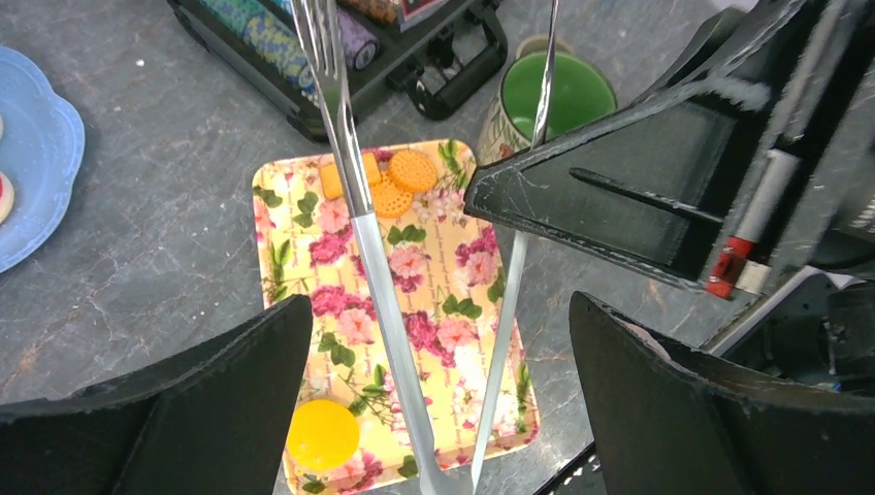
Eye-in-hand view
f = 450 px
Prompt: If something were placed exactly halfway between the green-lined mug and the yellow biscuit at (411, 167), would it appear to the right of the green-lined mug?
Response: no

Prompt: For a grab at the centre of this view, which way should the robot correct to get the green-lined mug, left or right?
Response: right

